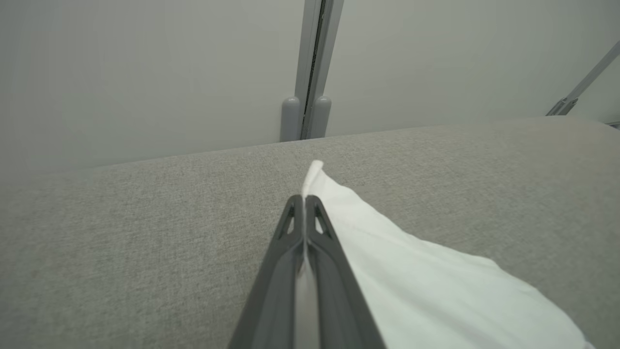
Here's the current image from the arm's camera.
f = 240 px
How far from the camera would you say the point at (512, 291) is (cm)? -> About 13.3cm
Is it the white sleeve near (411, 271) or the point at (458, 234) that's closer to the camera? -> The white sleeve near (411, 271)
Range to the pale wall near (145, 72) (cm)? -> About 36.5cm
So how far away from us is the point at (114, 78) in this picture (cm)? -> About 35.8cm
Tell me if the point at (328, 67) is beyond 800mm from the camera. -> No
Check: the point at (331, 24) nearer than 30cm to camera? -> No
